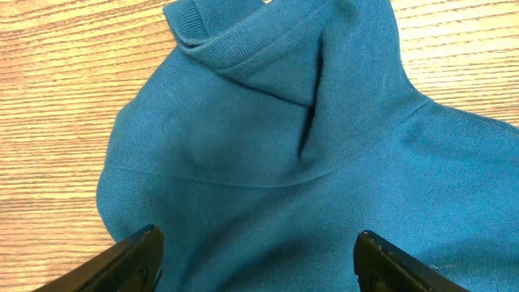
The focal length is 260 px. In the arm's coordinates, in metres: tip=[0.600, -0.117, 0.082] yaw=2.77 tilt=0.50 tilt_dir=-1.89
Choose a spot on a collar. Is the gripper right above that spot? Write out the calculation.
Collar: pixel (268, 49)
Where the gripper would land: (262, 204)
Gap right in the image ~ 0.002 m
Gap up in the image ~ 0.091 m
Image right, in the arm's axes = (cos(yaw), sin(yaw)) = (cos(2.77), sin(2.77)) = (-0.932, 0.363)
Image up, in the arm's axes = (-sin(yaw), cos(yaw)) = (-0.363, -0.932)
Move = gap right * image right + gap up * image up = 0.002 * (-0.932, 0.363) + 0.091 * (-0.363, -0.932) = (-0.035, -0.084) m
Target = tip + move = (0.600, -0.117) + (-0.035, -0.084) = (0.565, -0.201) m
Distance to move = sqrt((-0.035)**2 + (-0.084)**2) = 0.091 m
Lined up (within 0.02 m)? 0.091 >= 0.02, so no
